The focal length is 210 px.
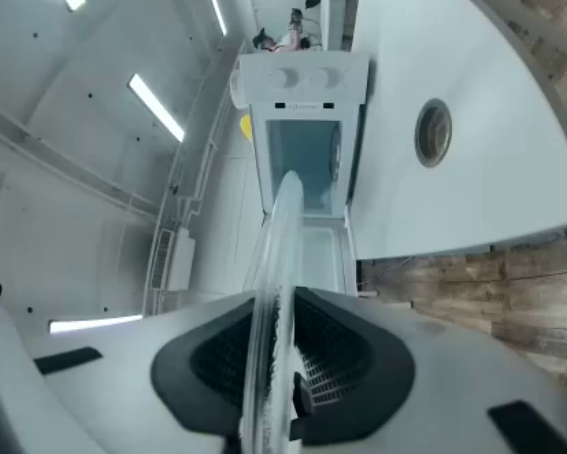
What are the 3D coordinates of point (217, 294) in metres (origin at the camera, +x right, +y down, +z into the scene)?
(-1.173, 1.213, 3.600)

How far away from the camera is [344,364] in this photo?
0.256 feet

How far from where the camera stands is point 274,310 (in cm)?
10.3

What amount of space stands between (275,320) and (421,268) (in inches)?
64.61

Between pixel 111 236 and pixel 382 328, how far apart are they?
339.5 cm

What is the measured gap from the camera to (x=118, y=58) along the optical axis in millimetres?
1829

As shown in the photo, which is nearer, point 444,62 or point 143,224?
point 444,62

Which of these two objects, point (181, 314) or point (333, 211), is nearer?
point (181, 314)

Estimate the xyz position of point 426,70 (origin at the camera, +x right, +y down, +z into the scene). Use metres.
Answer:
(0.155, -0.162, 0.155)

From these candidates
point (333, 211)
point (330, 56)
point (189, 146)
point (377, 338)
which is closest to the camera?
point (377, 338)

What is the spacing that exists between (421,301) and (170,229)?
355.3 cm

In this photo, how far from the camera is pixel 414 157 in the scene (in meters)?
0.210

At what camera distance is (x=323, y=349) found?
3.60 inches

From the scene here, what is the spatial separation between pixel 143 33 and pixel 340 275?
13.378 ft

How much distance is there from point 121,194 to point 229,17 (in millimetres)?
4613

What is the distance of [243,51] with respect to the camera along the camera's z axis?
3580 millimetres

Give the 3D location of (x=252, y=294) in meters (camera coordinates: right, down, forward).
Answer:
(-0.015, 0.033, 0.102)

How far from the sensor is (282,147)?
0.733 metres

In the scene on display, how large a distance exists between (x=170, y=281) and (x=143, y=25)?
4118mm

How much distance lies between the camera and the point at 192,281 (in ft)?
11.974

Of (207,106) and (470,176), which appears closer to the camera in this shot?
(470,176)

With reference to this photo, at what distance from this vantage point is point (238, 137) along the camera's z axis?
3.888 m

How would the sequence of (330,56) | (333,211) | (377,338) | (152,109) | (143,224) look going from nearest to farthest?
(377,338) → (330,56) → (333,211) → (152,109) → (143,224)
